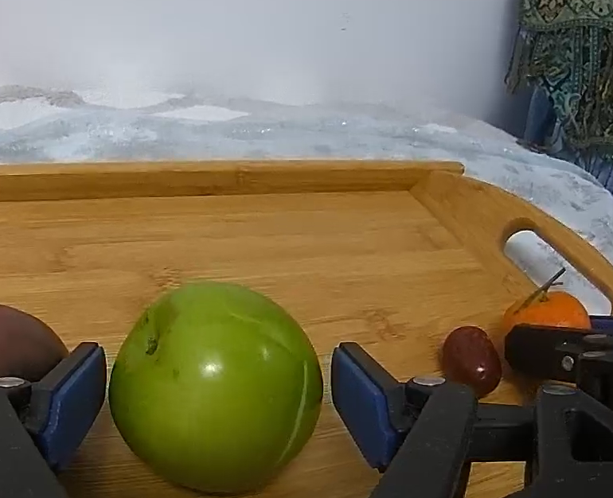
Depth of the spot at pixel (567,135) from the viewer?
61.1 cm.

Estimate the camera's range to the spot at pixel (14,321).
15.4 cm.

Checking: how far is the spot at pixel (341,452) from my camera right now?
19.6 cm.

From the camera, how far is the spot at pixel (81,378)?
12.0 cm.

What is the distance between the camera and the spot at pixel (592,226)?
42.6 cm.

